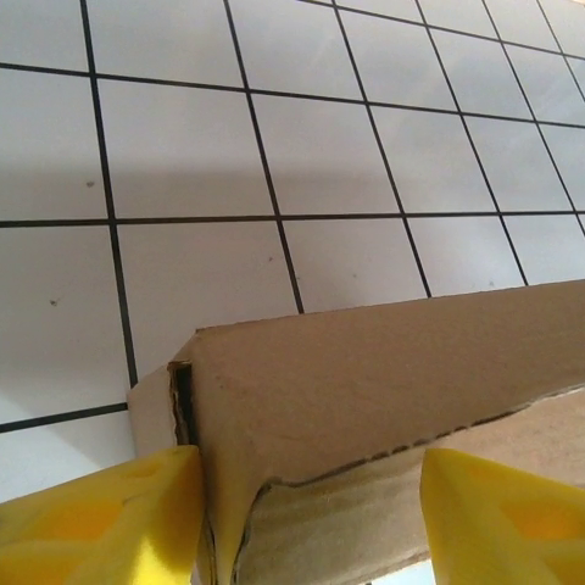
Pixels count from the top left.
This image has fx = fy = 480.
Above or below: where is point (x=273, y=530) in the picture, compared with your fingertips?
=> below
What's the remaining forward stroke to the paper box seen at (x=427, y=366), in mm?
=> 19 mm
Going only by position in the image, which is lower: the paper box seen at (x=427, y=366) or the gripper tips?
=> the gripper tips
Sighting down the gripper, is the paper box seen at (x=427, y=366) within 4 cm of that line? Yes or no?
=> yes
